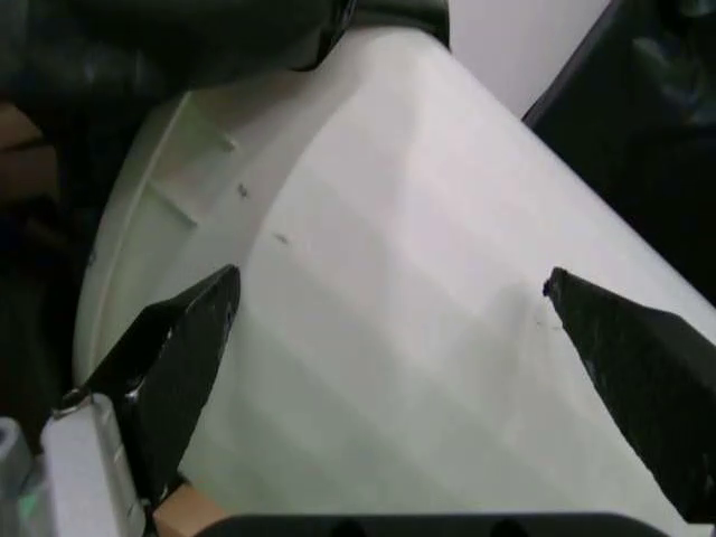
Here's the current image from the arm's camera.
### What's the depth to the spot at pixel (630, 186)? Tell me briefly.
Roughly 301mm.

### distance camera the spot at pixel (543, 192)
Tell me briefly.
Its depth is about 128mm.

### The spot at pixel (561, 220) to the spot at pixel (644, 188), how far? Tell me briefly.
240mm

